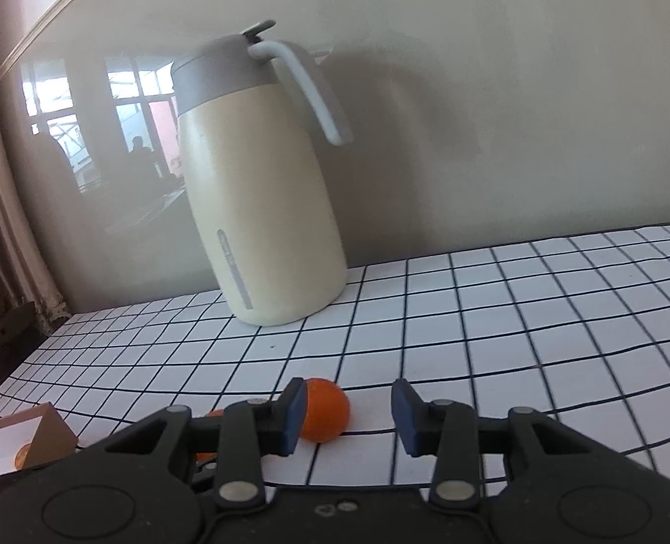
Operator: How far does pixel (633, 309) lie from the point of view of this shot? (in centimeters) Digits only.
Robot: 21.6
Operator: Depth ordering question: the jug located at (263, 201) in front of pixel (527, 413) relative to the camera?
Robot: No
Operator: I'd like the distance from the camera to the tablecloth located at (579, 339). (in centimeters) Digits only.
Robot: 21.4
Operator: checking depth order, the box located at (47, 432) or pixel (362, 106) nearer the camera?
Robot: box located at (47, 432)
Operator: Work out which of the orange located at (324, 410) and pixel (329, 191) is closer to the camera.
Robot: orange located at (324, 410)
Operator: So how far is the jug located at (263, 201) from pixel (74, 212)? (in centimeters) Digits only.
Robot: 45.2
